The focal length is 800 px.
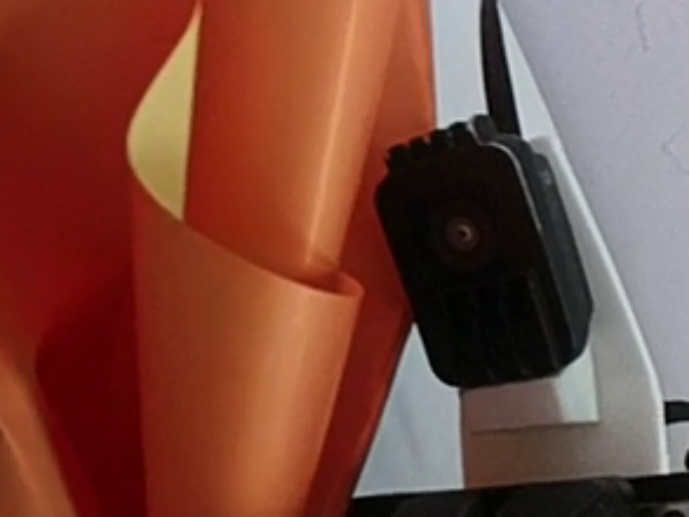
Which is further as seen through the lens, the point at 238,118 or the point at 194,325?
the point at 238,118

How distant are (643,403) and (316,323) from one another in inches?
4.02

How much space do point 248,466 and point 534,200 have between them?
0.278 ft

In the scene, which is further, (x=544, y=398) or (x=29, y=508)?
(x=544, y=398)

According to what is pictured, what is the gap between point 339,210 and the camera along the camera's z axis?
0.133 m

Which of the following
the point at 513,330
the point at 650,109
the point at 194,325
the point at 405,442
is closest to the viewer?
the point at 194,325

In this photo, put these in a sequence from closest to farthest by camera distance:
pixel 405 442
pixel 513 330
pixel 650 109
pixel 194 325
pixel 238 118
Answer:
pixel 194 325 → pixel 238 118 → pixel 513 330 → pixel 405 442 → pixel 650 109

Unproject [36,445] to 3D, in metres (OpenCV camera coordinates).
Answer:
(-0.041, 0.025, 0.101)

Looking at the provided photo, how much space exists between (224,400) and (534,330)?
8.4cm

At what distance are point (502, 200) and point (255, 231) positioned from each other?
0.058 meters

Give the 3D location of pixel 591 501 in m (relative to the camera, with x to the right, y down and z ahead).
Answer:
(0.047, 0.044, 0.140)

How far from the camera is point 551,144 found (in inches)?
6.85

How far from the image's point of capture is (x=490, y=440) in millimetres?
180

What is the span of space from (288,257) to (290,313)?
0.089ft

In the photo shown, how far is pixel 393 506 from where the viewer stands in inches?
6.99

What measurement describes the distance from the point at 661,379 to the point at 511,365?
617 mm

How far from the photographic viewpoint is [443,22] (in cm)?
55.9

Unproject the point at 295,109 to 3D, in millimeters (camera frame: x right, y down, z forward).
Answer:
(-8, -24, 128)

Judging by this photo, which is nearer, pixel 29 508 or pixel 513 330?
pixel 29 508

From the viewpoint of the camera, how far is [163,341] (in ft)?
0.328

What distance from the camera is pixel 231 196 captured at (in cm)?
12.5

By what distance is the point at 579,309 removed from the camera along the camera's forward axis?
16.7 centimetres

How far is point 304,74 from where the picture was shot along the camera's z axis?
12.9 centimetres
